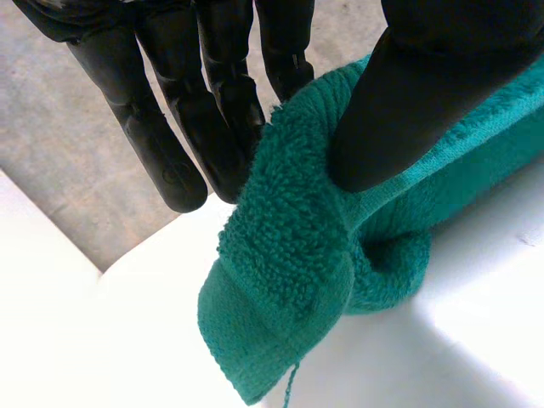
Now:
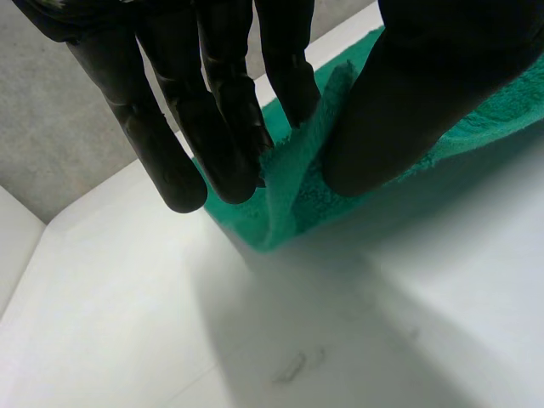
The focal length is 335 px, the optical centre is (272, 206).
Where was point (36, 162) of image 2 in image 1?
[98, 214]
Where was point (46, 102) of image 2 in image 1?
[109, 159]
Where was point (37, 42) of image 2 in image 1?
[106, 107]
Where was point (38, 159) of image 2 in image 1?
[100, 211]
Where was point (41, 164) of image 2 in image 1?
[102, 216]
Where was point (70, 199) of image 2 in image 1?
[125, 248]
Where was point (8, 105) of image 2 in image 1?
[78, 164]
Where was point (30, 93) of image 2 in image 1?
[97, 152]
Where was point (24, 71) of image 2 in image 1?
[93, 133]
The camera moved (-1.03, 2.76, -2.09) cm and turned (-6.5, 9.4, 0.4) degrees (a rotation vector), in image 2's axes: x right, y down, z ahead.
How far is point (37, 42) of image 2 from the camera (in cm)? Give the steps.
In image 1: (106, 107)
Lens distortion: small
Corrected for the turn = (106, 107) rotated by (6.5, -9.4, -0.4) degrees = (20, 52)
Shift in x = 20 - 37 = -17 px
Pixels from centre = 20 - 272 = -252 px
Depth = (focal length * move right - pixels from centre * move ahead) / shift = (335 * (-1.03) - (-252) * (-2.09)) / (-17) = (-345.05 - 526.68) / (-17) = -871.73 / (-17) = 51.3 cm
